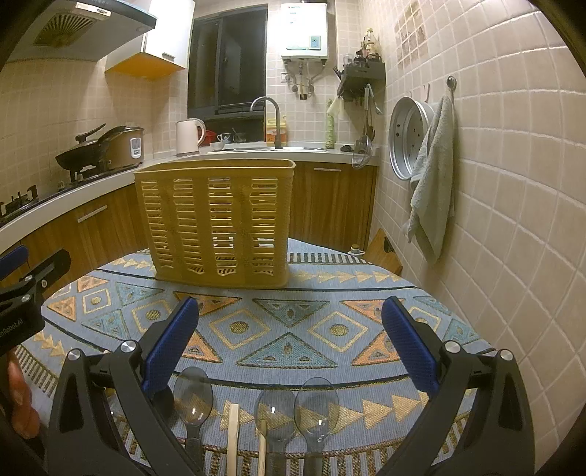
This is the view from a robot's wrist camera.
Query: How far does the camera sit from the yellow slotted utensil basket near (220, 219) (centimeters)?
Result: 22.8
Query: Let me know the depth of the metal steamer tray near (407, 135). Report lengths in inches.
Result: 25.5
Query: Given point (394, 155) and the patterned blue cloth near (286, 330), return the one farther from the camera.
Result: point (394, 155)
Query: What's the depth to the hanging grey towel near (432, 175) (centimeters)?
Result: 41.6
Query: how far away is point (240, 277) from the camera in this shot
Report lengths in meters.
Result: 0.262
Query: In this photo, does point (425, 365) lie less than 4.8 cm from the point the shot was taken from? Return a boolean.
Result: false
